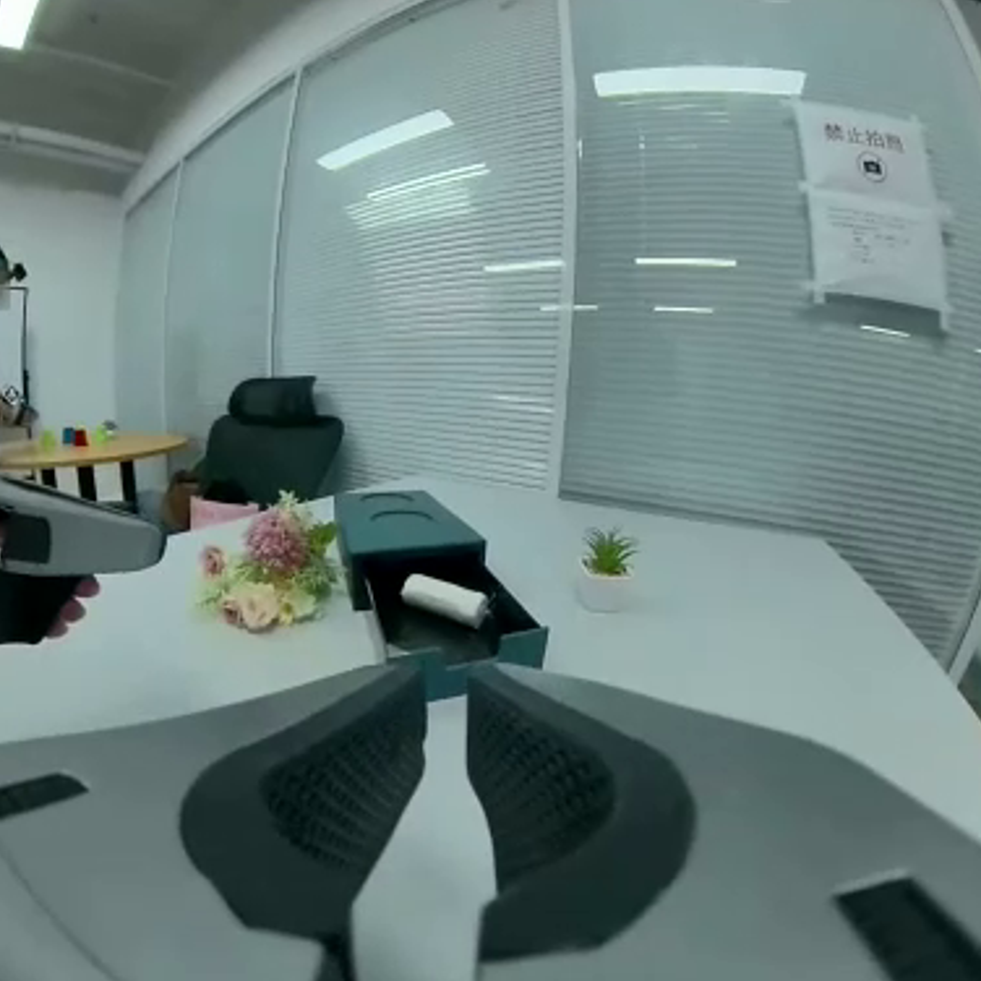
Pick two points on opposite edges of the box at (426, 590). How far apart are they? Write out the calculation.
True size ≈ 14.4 cm
Edges: (377, 625), (484, 549)
Apparent size = √((484 − 377)² + (625 − 549)²) = 131 px
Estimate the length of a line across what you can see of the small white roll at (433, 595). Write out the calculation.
True size ≈ 8.3 cm
Edges: (406, 586), (483, 612)
Apparent size = √((483 − 406)² + (612 − 586)²) = 81 px
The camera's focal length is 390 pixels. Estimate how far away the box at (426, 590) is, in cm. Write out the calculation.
Distance from the camera = focal length × true size ÷ apparent size = 390 × 14.4 ÷ 131 = 42.9 cm
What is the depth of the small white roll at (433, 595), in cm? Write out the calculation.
Distance from the camera = focal length × true size ÷ apparent size = 390 × 8.3 ÷ 81 = 40.0 cm
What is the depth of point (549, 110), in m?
0.814
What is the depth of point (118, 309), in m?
2.443
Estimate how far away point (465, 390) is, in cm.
104.9
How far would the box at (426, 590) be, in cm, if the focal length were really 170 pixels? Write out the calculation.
Distance from the camera = focal length × true size ÷ apparent size = 170 × 14.4 ÷ 131 = 18.7 cm
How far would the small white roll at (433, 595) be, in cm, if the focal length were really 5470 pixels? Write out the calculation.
Distance from the camera = focal length × true size ÷ apparent size = 5470 × 8.3 ÷ 81 = 560.5 cm
